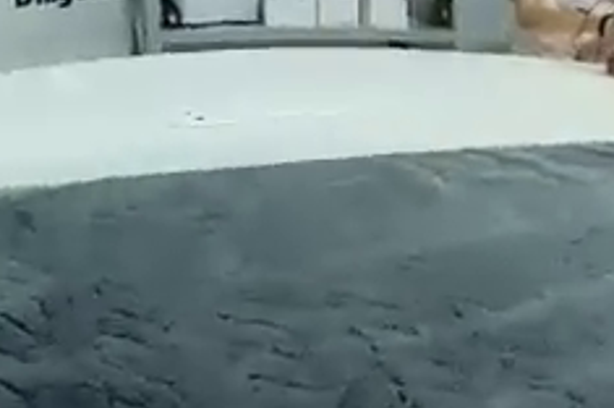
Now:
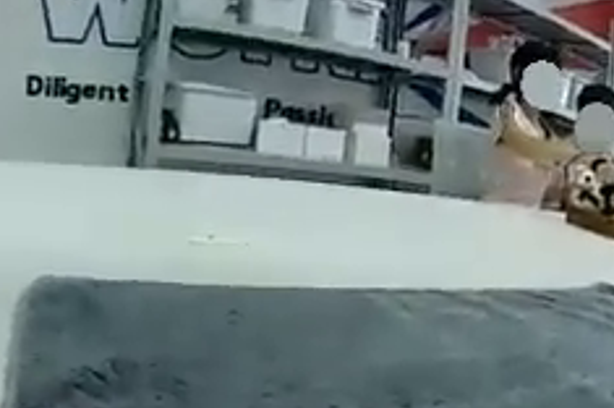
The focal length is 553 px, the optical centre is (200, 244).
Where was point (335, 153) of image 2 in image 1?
[350, 18]
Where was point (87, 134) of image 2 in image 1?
[85, 33]
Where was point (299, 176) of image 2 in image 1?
[313, 46]
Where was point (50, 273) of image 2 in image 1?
out of view
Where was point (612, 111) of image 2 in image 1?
out of view
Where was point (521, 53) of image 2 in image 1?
out of view
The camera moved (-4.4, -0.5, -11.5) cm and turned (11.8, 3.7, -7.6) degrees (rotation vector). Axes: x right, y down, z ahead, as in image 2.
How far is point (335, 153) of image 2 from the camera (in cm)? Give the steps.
Same point in image 1: (350, 18)
Lens distortion: too large to triangulate
Depth ~ 282.2 cm
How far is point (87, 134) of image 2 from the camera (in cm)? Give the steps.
Same point in image 1: (85, 33)
Lens distortion: too large to triangulate
Depth ~ 281.8 cm
